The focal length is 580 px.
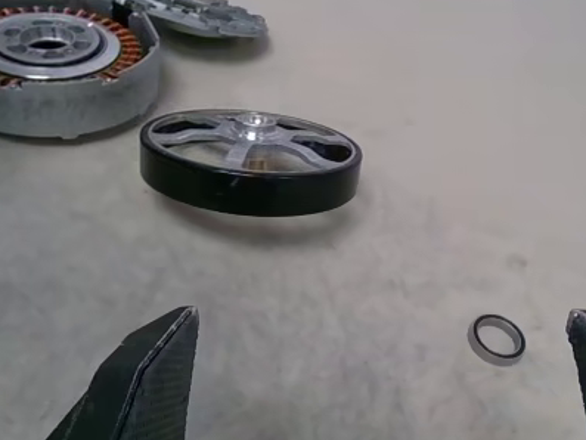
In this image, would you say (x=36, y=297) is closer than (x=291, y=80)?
Yes

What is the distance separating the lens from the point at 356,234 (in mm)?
215

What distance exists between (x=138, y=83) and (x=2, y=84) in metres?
0.049

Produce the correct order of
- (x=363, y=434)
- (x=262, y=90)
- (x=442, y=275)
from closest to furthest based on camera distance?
(x=363, y=434) < (x=442, y=275) < (x=262, y=90)

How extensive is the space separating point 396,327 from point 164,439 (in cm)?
10.9

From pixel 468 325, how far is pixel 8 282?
0.467ft

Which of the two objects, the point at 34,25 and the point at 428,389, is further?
the point at 34,25

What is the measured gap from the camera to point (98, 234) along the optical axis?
0.195m

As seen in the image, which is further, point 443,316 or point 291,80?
point 291,80

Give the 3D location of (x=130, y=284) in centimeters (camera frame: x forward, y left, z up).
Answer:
(17.9, 4.9, -2.0)

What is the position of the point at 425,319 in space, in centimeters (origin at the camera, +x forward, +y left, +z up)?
(18.6, -4.3, -3.2)

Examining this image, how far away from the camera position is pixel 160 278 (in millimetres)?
183

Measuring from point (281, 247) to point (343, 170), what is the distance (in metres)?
0.035

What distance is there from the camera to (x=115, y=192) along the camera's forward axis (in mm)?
214

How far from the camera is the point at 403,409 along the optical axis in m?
0.157

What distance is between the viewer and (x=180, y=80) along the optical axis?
289 millimetres

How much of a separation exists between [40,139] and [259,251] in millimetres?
102

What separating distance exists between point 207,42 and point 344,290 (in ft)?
0.614

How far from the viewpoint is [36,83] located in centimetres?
21.1

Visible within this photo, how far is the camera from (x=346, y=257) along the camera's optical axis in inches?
8.03

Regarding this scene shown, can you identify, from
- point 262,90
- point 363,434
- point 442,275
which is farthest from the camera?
point 262,90

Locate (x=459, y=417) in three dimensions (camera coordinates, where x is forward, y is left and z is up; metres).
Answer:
(0.158, -0.046, -0.055)

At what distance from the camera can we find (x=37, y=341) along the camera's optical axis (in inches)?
6.22
